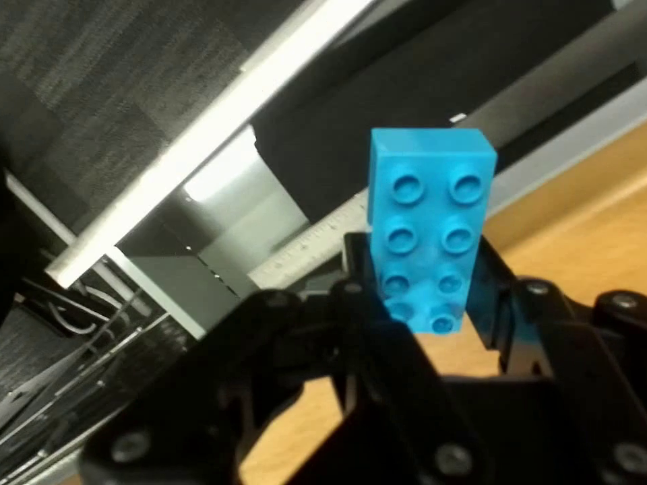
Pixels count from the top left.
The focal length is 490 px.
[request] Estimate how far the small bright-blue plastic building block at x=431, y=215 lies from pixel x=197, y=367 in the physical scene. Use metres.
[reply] 0.081 metres
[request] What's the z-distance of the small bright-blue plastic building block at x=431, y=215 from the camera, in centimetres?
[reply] 14.4 centimetres
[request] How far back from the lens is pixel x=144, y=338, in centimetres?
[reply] 56.3 centimetres
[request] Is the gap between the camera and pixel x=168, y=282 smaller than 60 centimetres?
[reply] Yes
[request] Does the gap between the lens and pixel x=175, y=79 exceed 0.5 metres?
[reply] Yes
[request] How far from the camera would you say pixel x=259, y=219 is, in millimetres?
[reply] 366 millimetres
